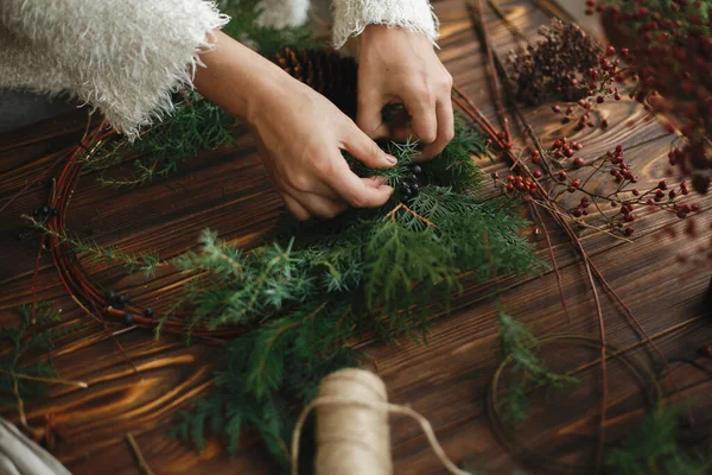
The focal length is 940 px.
**Question:** What's the camera's distance to the pine cone at 323,74? Use a full sentence.
**Answer:** The range from the camera to the pine cone at 323,74 is 879 millimeters.

